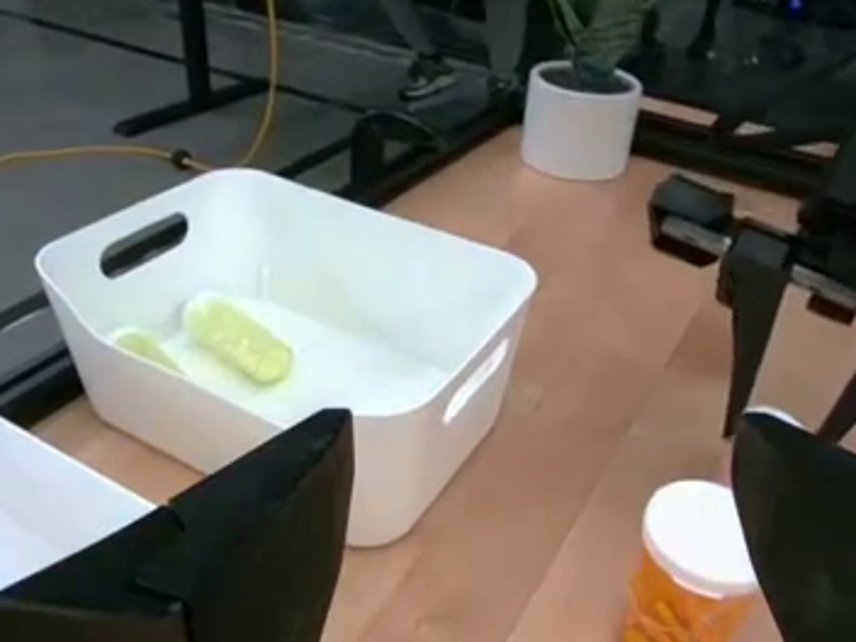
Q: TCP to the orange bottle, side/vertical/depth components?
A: 2.3 inches to the right / 4.4 inches down / 4.3 inches forward
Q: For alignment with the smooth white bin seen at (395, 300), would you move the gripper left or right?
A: Left
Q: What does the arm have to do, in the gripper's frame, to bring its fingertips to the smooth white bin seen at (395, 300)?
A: 2.1 inches to the left / 3.1 inches down / 11.7 inches forward
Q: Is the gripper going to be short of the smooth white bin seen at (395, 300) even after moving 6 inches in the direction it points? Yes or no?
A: Yes
